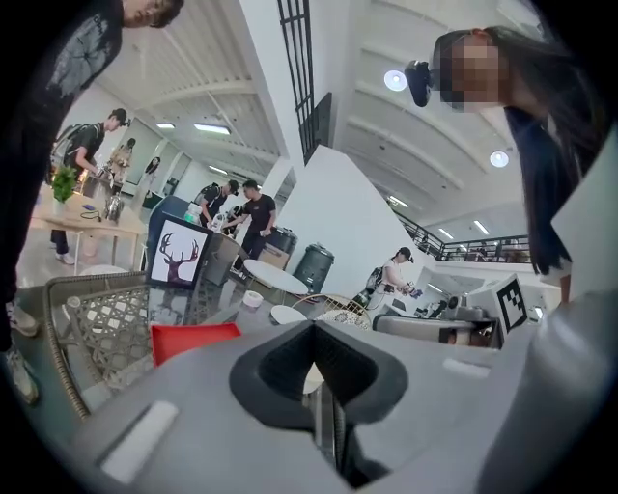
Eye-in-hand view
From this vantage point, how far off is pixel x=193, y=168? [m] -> About 4.43 m
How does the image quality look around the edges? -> It's heavily fisheye-distorted, with black vignetting in the corners.
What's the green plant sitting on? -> It's on a light wooden table on the left.
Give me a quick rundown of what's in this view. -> A wide fisheye view of a bright indoor hall with a curved white ceiling, with the dark gripper jaws at the bottom. Several people are standing around, some of them working at tables or equipment. There are also a green plant, round white tabletops, a red item and a framed deer picture.
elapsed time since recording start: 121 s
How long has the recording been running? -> It's been running for 121 s.
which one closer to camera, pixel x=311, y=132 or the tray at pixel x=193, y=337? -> The tray at pixel x=193, y=337
